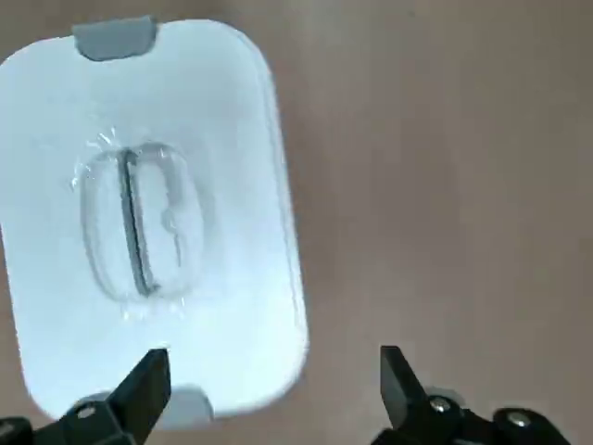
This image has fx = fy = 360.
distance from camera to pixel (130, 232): 11.1 inches
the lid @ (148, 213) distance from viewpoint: 11.2 inches
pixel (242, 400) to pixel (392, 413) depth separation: 6.7 inches
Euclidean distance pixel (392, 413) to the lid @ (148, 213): 9.2 inches
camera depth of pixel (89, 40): 10.7 inches
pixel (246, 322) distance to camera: 11.3 inches
